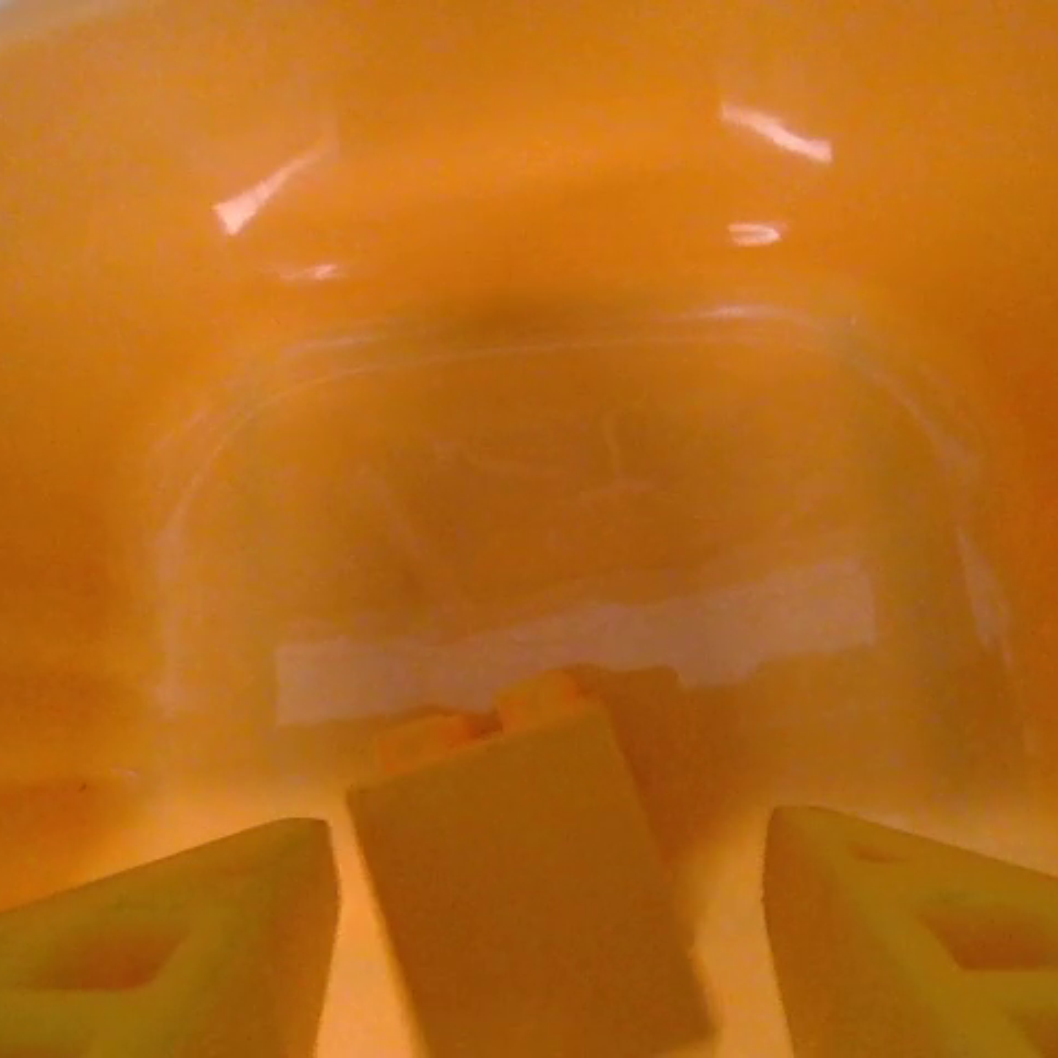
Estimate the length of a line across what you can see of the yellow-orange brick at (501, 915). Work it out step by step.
True size ~ 3.0 cm
Edges: (392, 949), (662, 867)
Apparent size = sqrt((662 - 392)**2 + (949 - 867)**2) = 282 px
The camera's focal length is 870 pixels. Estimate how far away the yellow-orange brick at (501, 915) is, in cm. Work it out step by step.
Distance = focal length * true size / apparent size = 870 * 3.0 / 282 = 9.3 cm
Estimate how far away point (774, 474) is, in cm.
13.2
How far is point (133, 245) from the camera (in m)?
0.103
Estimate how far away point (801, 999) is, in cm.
8.1
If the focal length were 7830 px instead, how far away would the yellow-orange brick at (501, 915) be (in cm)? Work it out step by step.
Distance = focal length * true size / apparent size = 7830 * 3.0 / 282 = 83.3 cm
